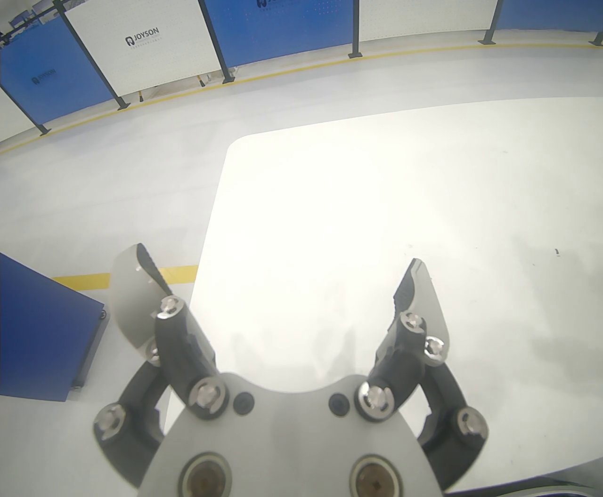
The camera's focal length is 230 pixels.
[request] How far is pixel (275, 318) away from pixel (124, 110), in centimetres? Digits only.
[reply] 387.6
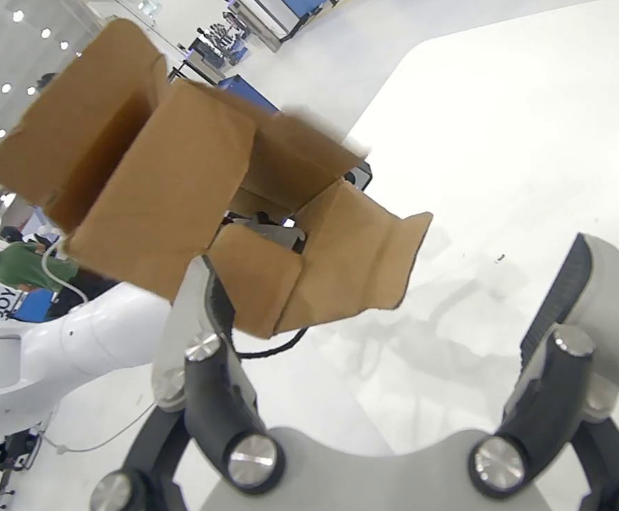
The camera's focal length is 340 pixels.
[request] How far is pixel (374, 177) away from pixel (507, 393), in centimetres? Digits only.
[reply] 38.4
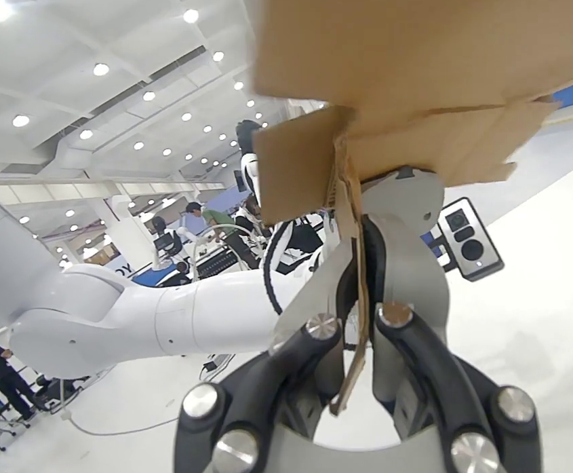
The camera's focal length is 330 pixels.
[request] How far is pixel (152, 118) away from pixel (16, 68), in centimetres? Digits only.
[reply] 223.6
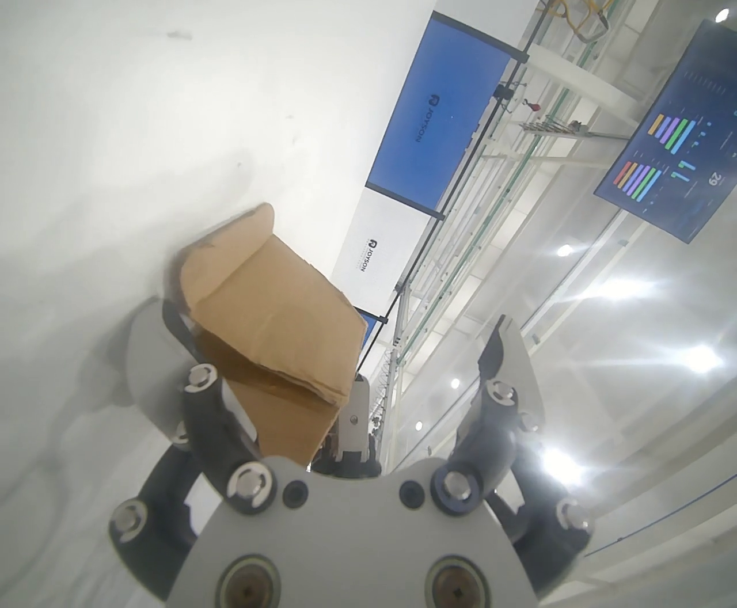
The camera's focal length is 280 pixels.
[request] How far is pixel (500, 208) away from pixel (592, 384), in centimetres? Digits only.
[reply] 333.2
